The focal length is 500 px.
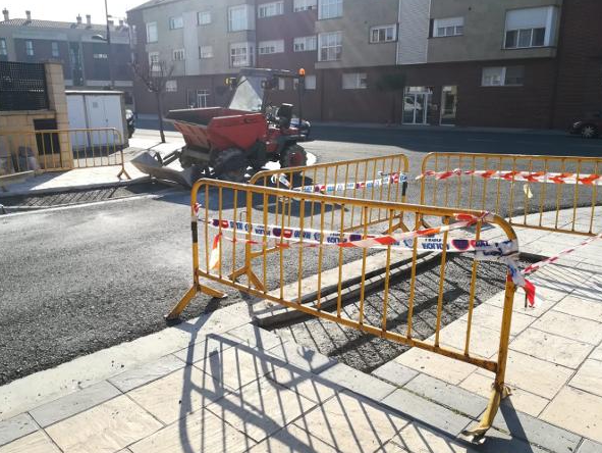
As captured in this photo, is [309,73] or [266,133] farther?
[309,73]

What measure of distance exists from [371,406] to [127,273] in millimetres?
3491

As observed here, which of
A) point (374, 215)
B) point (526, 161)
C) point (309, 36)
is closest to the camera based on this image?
point (374, 215)

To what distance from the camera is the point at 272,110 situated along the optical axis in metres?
13.6

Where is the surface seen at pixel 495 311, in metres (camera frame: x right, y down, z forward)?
(1.83, 0.80, 4.72)

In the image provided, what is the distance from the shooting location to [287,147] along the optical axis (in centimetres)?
1249

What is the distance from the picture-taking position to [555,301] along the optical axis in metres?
4.96

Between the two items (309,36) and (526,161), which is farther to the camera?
(309,36)

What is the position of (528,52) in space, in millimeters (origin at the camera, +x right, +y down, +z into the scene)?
(12801, -9791, 28276)

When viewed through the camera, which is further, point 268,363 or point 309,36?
point 309,36

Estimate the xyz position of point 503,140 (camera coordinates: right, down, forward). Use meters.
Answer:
(9.22, -3.92, 22.82)

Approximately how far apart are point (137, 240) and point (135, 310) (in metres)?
2.57

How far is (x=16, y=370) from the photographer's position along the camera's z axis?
3.66 m

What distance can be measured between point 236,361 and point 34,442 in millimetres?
1408

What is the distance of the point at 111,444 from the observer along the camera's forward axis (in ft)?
9.36

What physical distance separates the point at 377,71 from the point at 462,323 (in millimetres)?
33468

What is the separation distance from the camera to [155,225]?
25.9ft

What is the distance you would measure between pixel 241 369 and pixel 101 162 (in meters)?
12.2

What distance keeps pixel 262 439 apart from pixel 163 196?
8.02 metres

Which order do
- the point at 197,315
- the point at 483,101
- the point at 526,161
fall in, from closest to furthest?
1. the point at 197,315
2. the point at 526,161
3. the point at 483,101

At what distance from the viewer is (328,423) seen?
10.0ft

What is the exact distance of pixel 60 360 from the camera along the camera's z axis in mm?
3809

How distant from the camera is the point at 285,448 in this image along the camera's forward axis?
284 cm
